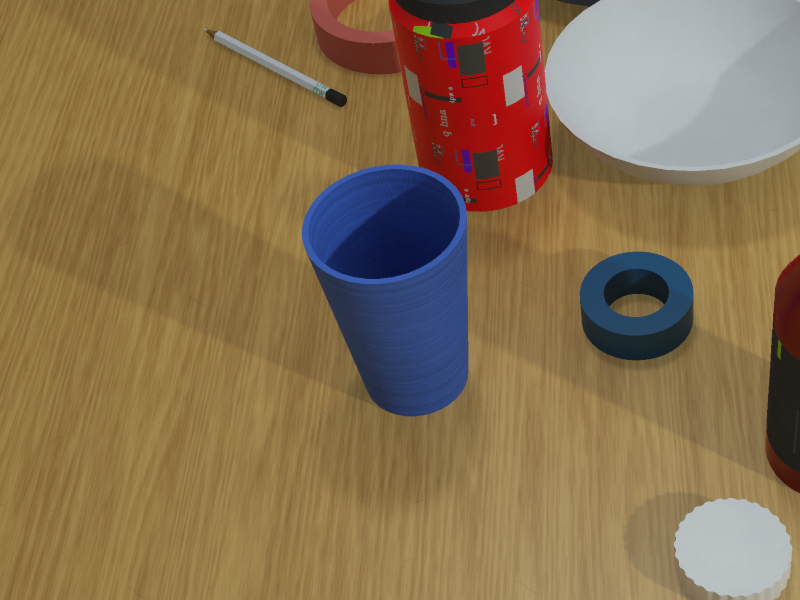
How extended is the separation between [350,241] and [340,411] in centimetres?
8.9

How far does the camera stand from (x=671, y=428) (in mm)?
706

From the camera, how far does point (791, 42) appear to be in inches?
32.95

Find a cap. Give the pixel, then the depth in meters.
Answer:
(732,552), 0.642 meters

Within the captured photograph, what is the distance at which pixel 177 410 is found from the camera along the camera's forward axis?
29.81 inches

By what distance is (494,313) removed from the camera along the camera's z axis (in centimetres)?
77.0

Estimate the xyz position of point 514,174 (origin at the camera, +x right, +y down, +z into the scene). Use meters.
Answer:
(0.061, -0.067, 0.796)

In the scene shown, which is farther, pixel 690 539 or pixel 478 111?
pixel 478 111

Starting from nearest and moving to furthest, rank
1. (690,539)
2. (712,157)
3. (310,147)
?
1. (690,539)
2. (712,157)
3. (310,147)

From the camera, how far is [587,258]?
0.786 metres

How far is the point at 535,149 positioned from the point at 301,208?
139 mm

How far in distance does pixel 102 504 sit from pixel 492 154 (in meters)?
0.266

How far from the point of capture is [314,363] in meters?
0.765

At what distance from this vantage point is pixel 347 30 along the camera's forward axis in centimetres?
90.5

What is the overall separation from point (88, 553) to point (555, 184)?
12.57 inches

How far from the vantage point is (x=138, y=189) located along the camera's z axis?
0.873m

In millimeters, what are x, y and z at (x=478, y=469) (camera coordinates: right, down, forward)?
(37, 80, 707)

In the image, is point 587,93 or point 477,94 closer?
point 477,94
